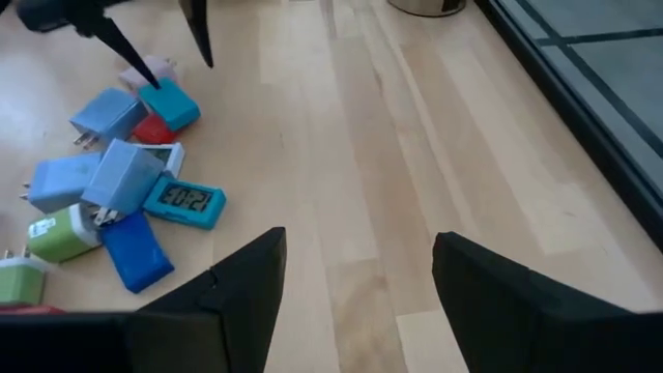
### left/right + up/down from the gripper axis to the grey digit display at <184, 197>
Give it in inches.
5.6 in to the left, 2.4 in down

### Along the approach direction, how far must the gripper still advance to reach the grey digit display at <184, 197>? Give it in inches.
7.2 in

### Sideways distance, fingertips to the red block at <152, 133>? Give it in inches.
7.5 in to the left

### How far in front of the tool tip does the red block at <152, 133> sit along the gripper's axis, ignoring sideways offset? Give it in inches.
9.4 in

